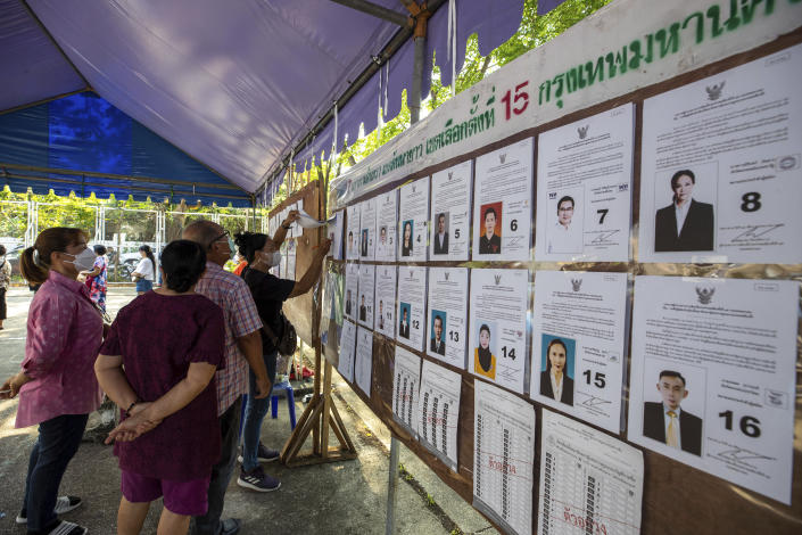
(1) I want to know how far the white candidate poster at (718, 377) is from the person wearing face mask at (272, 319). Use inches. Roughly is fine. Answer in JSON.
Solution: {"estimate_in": 90}
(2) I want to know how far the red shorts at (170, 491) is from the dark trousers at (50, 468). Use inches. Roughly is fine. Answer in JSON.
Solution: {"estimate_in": 38}
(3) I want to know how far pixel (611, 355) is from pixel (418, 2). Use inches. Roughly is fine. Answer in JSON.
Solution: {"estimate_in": 76}
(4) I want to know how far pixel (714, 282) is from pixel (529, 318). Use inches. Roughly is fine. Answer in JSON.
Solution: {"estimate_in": 18}
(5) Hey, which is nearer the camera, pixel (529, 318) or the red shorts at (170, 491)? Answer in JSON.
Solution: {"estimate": "pixel (529, 318)"}
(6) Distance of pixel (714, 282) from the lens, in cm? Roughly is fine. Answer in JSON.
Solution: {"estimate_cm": 89}
